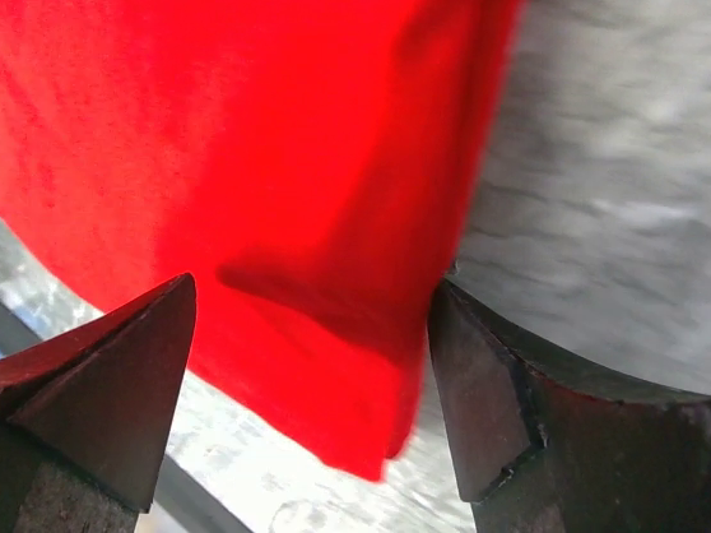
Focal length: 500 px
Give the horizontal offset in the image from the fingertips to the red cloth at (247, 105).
left 1.5 centimetres

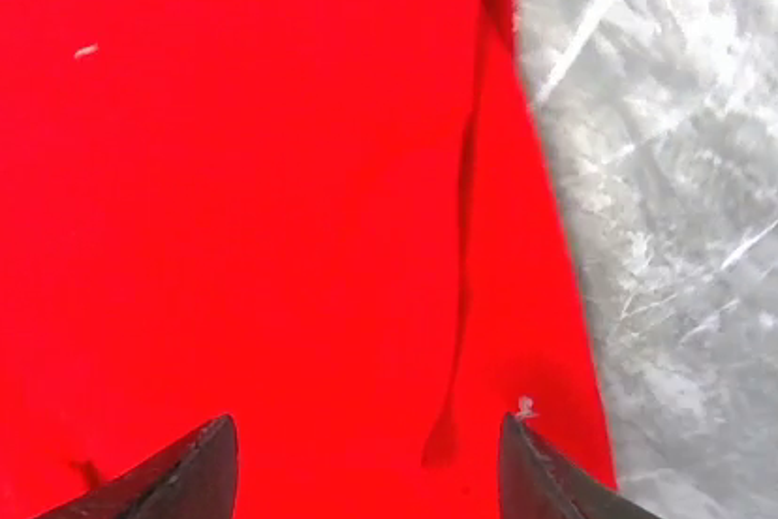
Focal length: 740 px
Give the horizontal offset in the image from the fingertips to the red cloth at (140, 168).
left 6.6 centimetres

